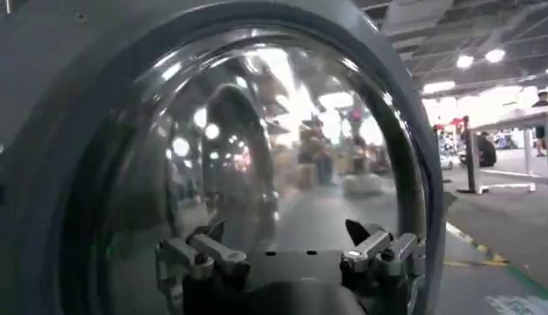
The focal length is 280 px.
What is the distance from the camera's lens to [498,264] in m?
1.50

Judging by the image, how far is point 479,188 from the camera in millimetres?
3472

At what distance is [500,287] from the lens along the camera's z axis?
50.66 inches

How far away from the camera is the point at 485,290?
49.77 inches

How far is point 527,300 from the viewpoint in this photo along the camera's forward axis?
45.40 inches
